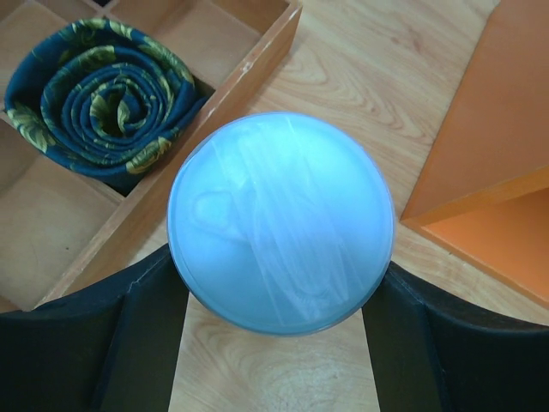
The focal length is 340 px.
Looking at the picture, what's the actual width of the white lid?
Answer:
Something like 7.3 cm.
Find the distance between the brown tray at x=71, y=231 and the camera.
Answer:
The camera is 20.8 cm from the brown tray at x=71, y=231.
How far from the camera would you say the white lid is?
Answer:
10.7 cm or so.
